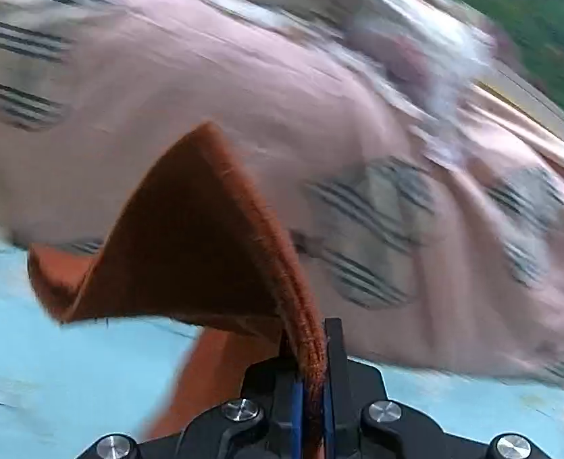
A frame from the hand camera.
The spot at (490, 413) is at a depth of 58.9 cm.
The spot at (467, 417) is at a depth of 56.7 cm.
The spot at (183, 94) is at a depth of 44.7 cm.
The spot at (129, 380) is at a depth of 41.8 cm.
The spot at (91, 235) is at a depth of 49.0 cm.
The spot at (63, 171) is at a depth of 45.5 cm.
